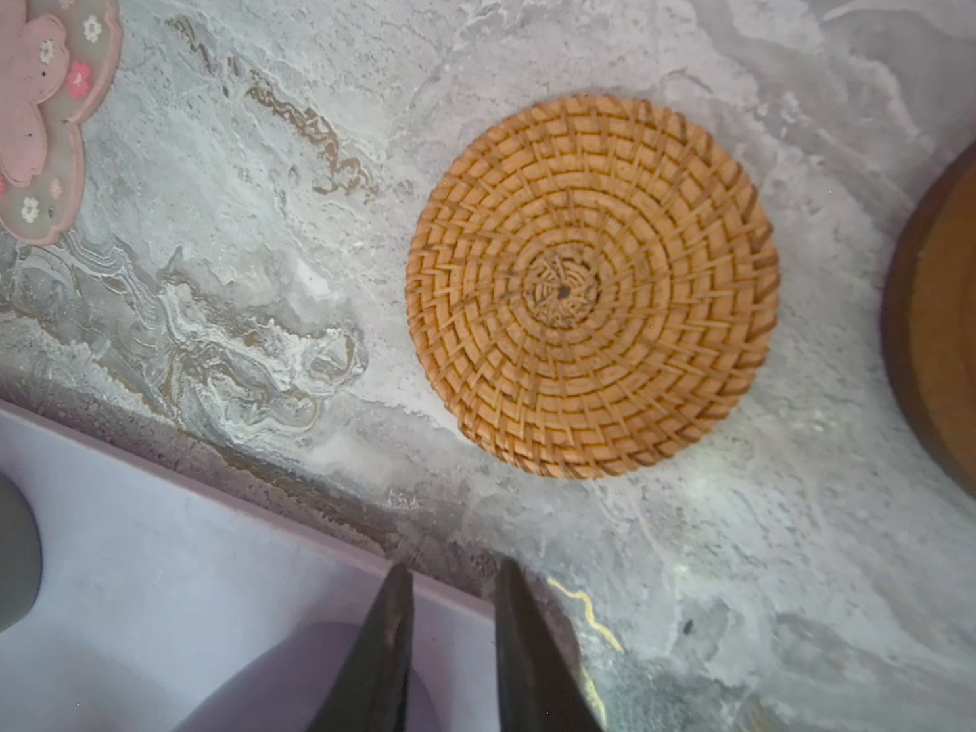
Do you know how wide the tan rattan coaster @ (594, 268) is in cm?

10.5

For this photo, is the pink flower coaster @ (16, 41) or the tan rattan coaster @ (594, 268) closer to the camera?

tan rattan coaster

